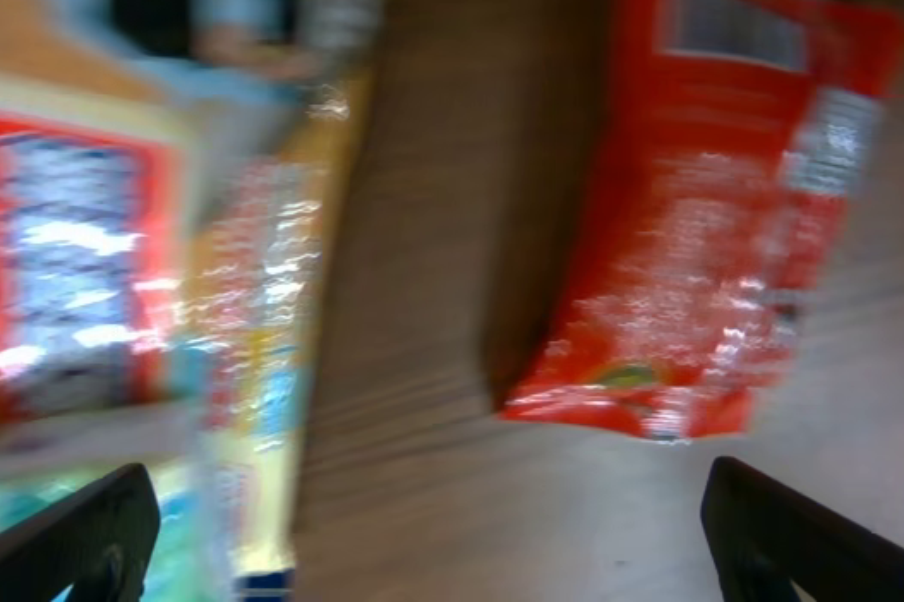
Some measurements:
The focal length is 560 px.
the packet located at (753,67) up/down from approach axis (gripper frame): up 6 cm
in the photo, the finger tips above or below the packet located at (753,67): below
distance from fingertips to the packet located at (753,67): 15 cm
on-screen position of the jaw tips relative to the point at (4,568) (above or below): above
